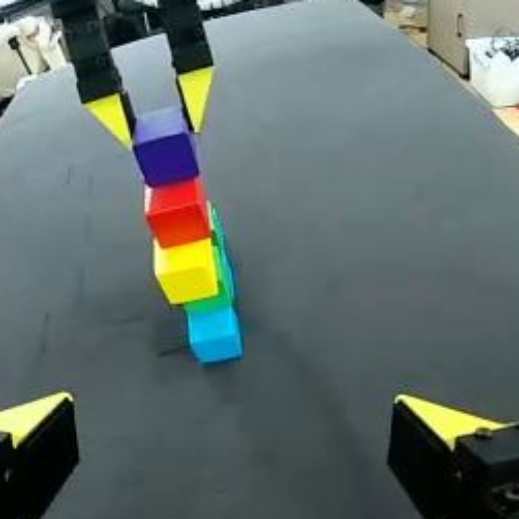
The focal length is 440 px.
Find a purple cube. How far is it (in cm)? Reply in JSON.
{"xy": [162, 139], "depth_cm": 22.4}
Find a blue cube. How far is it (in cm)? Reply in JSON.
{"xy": [214, 327], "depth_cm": 28.1}
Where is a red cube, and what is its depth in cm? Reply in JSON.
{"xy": [176, 207], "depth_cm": 23.6}
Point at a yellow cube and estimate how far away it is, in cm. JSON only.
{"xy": [185, 269], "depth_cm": 24.4}
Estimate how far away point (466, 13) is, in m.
1.607
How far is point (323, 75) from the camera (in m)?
0.535
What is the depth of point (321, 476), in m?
0.229
